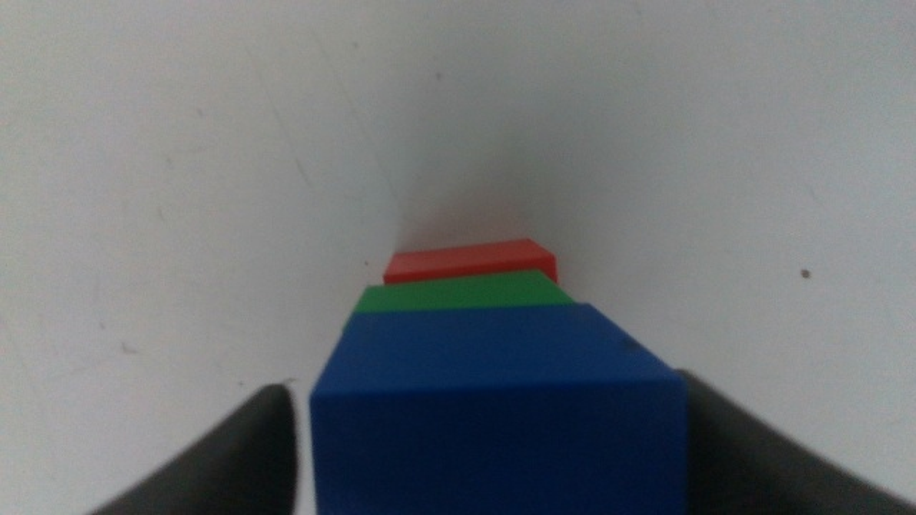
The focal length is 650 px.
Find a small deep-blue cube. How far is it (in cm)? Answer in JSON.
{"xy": [504, 409], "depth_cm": 9.8}
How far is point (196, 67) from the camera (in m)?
0.221
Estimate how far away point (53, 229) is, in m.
0.226
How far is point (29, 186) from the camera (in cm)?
22.3
